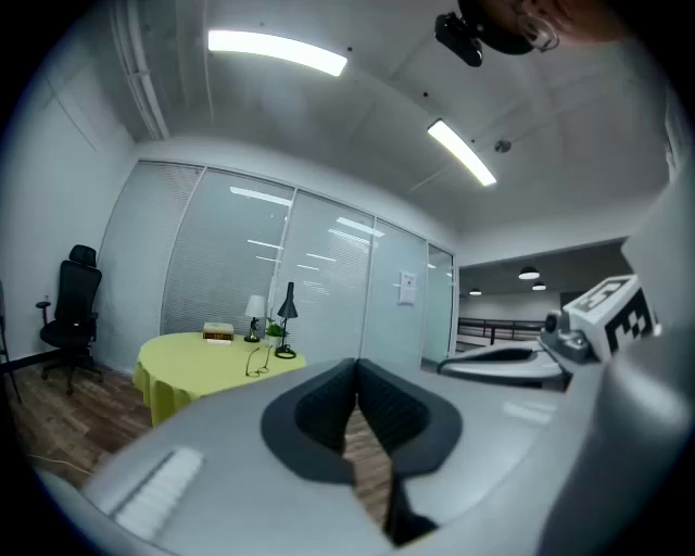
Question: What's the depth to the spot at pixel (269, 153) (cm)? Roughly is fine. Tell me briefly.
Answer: 166 centimetres, roughly.

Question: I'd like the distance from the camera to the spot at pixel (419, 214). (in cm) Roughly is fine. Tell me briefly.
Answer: I'd say 280 centimetres.

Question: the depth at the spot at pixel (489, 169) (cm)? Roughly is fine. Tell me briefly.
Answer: Roughly 156 centimetres from the viewpoint.

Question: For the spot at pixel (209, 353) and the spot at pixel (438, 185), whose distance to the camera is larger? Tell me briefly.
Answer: It's the spot at pixel (438, 185).

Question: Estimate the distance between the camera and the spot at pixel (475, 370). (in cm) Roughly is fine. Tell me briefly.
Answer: I'd estimate 10 centimetres.

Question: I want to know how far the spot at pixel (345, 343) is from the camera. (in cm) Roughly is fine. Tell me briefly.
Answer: Somewhere near 183 centimetres.

